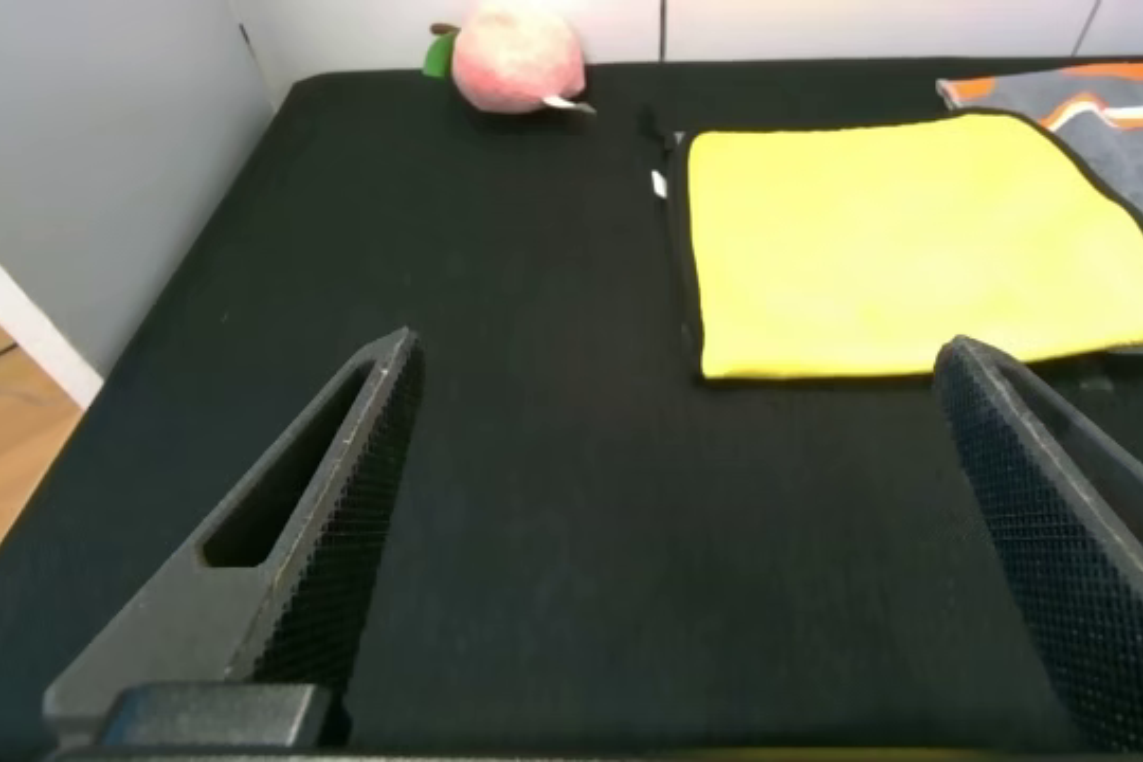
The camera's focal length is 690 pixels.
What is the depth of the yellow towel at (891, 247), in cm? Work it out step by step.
Physical span ≈ 28.3 cm
Opposite edges: (695, 262), (1139, 229)
Span in the image = √((1139 - 695)² + (262 - 229)²) = 445 px
Distance from the camera = focal length · physical span / span in the image = 690 · 28.3 / 445 = 43.9 cm
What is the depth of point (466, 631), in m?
0.303
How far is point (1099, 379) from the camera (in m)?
0.390
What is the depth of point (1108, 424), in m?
0.370
